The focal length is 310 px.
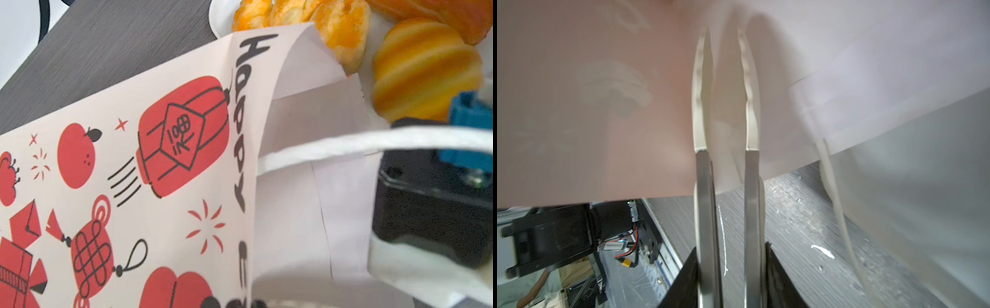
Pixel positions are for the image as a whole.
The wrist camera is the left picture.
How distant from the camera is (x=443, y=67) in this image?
0.194 m

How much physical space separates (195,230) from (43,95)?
381 mm

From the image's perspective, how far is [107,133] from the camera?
0.172 meters

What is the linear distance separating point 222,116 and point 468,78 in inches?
6.63

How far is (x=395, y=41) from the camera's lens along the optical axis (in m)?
0.216

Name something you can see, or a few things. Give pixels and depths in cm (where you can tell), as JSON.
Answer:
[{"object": "braided loaf", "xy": [307, 16]}, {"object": "yellow croissant", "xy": [422, 69], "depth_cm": 19.8}, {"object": "paper bag", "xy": [98, 245], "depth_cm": 16.2}]

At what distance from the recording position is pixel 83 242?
16.8 centimetres

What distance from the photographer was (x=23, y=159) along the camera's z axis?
20.3 centimetres

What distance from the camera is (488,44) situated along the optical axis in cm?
23.0

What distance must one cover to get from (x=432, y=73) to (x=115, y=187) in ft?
0.657

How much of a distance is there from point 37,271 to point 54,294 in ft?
0.069

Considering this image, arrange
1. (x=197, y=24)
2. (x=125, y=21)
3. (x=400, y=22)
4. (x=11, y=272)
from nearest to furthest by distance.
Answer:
1. (x=11, y=272)
2. (x=400, y=22)
3. (x=197, y=24)
4. (x=125, y=21)

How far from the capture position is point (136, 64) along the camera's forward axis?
1.145 ft

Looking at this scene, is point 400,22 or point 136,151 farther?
point 400,22

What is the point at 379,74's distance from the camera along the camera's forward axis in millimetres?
225

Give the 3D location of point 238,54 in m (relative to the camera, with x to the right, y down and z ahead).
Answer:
(-0.003, -0.037, 0.121)

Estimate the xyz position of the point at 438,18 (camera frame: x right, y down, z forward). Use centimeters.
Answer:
(14.1, -9.3, 22.5)

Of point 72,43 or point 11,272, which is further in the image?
point 72,43
